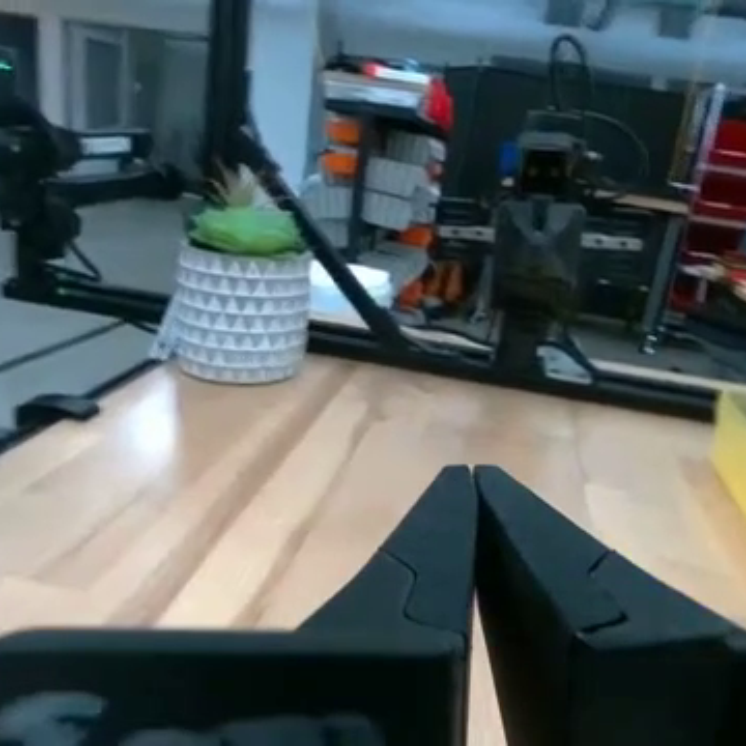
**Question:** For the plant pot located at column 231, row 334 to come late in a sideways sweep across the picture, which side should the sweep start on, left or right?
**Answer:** Right

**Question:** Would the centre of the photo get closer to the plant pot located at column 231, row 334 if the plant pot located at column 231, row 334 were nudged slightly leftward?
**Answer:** No

